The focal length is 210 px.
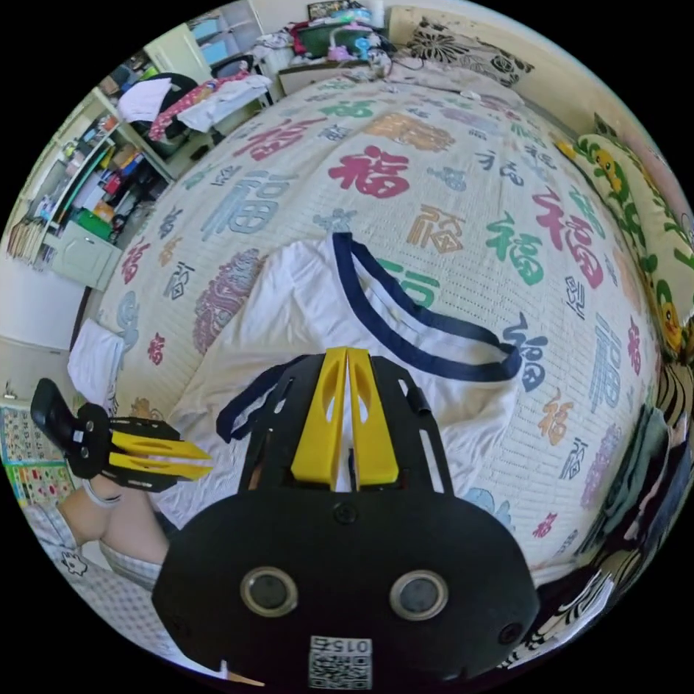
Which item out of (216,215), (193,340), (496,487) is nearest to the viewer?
(496,487)

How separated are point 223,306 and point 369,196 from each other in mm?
206

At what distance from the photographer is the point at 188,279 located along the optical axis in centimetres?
21.5

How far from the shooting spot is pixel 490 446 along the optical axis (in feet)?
0.487

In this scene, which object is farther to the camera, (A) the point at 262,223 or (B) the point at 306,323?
(A) the point at 262,223

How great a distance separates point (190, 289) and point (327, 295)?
0.594 feet

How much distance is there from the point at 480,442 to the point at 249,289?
0.271 metres

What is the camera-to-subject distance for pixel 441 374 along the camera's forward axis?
16.4 cm

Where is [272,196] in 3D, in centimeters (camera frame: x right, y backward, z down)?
(-9.8, -22.0, -19.6)

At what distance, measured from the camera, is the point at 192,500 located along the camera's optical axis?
17.2cm

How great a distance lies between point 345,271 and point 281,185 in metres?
0.173

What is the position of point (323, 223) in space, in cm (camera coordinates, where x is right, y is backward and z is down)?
(-2.6, -20.3, -13.4)

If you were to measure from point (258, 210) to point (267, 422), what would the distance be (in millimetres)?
263

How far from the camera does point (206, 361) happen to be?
19.4 centimetres

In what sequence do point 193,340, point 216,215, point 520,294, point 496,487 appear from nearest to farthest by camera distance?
point 496,487, point 520,294, point 193,340, point 216,215

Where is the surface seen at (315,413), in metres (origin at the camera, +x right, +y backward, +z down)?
(-0.012, -0.077, 0.025)

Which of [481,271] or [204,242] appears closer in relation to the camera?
[481,271]

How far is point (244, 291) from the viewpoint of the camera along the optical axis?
0.200 meters

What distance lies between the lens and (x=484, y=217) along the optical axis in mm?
183

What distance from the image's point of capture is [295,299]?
19.2cm

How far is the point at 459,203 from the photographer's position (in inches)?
7.50

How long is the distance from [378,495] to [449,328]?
0.156m

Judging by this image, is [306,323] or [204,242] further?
[204,242]
